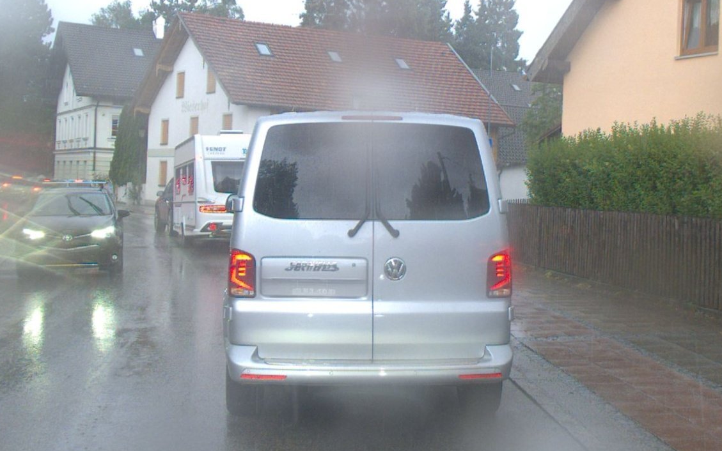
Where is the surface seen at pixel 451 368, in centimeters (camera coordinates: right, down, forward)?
(54, 82, 624)

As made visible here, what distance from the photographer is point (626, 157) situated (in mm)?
14548

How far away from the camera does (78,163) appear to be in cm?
7388

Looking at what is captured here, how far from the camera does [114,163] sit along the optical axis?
6215 cm

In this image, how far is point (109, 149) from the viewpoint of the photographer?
70.1 meters

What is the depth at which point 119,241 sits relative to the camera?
17.9m

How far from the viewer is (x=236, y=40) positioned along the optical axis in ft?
165

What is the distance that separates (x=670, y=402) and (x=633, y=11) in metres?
15.3

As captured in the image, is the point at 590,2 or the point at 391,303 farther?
the point at 590,2

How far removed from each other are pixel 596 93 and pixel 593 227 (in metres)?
7.57

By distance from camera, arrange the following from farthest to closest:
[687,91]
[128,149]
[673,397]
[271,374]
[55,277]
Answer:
[128,149]
[687,91]
[55,277]
[673,397]
[271,374]

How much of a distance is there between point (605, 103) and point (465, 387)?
55.0 feet

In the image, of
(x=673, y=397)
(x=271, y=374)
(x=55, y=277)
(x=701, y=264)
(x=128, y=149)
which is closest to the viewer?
(x=271, y=374)

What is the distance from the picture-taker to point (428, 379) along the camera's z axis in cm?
618

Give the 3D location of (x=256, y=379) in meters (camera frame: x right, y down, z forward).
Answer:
(-0.62, 0.87, 6.15)

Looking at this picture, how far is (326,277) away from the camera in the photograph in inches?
246

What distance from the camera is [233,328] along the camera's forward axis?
6.19 meters

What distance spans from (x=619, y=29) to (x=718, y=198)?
34.2 feet

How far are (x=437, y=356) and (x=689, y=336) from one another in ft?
16.1

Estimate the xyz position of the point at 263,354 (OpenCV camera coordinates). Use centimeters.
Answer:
(-58, 73, 616)

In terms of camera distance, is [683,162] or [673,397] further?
[683,162]

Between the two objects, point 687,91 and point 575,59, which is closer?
point 687,91

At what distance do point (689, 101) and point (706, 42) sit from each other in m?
4.54
